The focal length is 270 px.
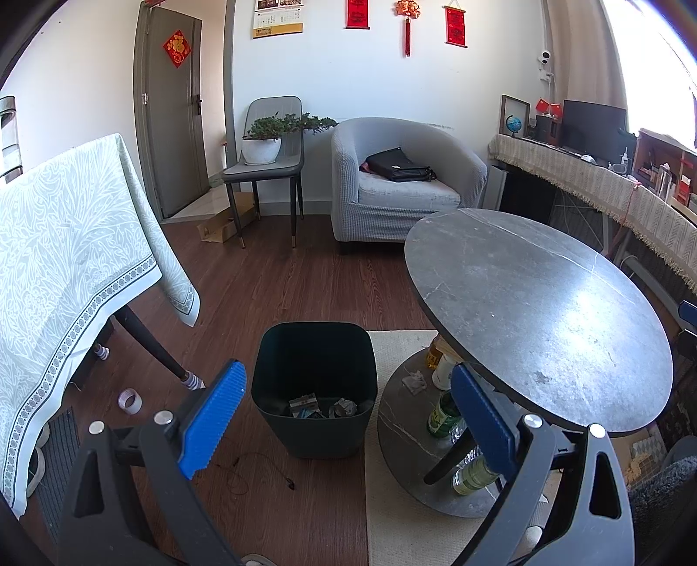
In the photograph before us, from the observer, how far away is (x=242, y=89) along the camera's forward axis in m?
1.238

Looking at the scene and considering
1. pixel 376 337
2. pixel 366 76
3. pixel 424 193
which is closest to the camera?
pixel 376 337

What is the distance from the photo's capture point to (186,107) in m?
1.718

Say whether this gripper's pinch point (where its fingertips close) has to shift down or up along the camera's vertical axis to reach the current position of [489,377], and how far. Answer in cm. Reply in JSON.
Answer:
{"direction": "down", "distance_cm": 3.4}

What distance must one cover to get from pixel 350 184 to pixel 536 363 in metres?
1.000

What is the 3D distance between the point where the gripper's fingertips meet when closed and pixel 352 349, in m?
0.461

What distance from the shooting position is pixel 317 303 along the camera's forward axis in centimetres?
103.2

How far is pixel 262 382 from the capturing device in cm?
48.4

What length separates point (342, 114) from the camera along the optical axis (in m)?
1.373

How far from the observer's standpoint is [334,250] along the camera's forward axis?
4.500 feet

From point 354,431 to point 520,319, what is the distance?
0.344 metres

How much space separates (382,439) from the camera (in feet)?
1.603

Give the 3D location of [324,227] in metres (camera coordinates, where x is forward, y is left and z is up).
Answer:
(1.605, 0.132, 0.375)

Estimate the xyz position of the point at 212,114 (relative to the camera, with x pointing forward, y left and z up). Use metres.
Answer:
(2.131, 1.412, 1.837)

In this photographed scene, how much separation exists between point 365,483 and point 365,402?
0.687ft

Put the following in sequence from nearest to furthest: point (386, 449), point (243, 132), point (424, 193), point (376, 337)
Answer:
point (386, 449) < point (376, 337) < point (424, 193) < point (243, 132)

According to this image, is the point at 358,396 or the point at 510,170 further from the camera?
the point at 510,170

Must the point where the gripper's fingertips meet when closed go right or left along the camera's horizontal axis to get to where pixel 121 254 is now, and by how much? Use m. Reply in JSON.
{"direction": "left", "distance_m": 0.369}

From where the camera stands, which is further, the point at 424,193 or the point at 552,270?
the point at 424,193

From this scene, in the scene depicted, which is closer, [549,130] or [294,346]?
[294,346]

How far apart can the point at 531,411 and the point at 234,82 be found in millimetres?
1935

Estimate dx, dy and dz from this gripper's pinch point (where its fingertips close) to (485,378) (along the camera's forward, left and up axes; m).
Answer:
(0.050, -0.109, -0.035)

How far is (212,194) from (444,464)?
278.0 centimetres

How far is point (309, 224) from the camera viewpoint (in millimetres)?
1643

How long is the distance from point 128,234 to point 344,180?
2.803 feet

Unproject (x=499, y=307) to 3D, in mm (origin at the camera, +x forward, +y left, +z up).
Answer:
(237, -153, -19)

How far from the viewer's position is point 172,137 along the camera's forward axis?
169.2 cm
